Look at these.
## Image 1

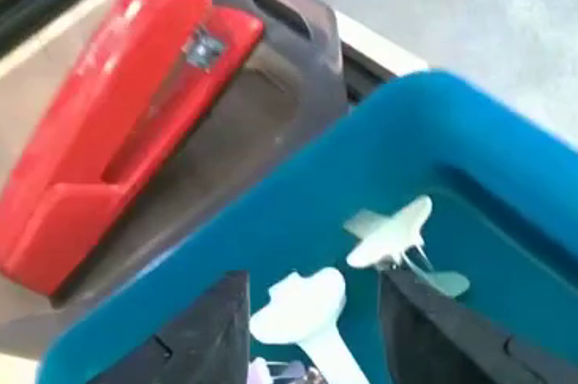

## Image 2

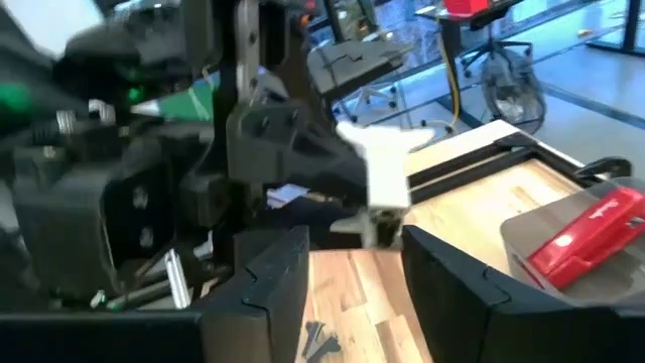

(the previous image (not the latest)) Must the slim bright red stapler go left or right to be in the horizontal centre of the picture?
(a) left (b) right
b

